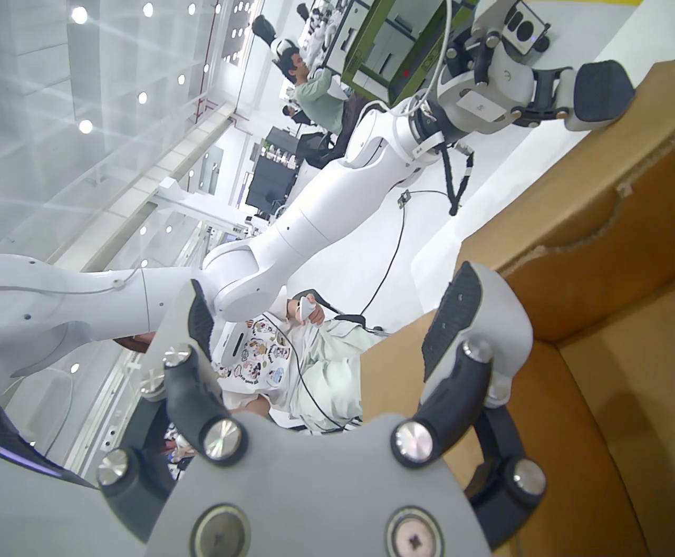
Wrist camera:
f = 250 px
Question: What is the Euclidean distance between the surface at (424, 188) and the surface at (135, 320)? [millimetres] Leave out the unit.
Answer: 1662

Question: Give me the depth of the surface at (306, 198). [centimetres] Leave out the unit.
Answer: 35

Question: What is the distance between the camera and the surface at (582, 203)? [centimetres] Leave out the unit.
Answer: 13

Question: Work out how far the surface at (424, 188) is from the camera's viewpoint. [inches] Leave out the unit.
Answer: 63

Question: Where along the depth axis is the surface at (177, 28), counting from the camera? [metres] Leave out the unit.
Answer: 4.17

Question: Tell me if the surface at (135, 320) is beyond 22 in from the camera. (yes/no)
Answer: No

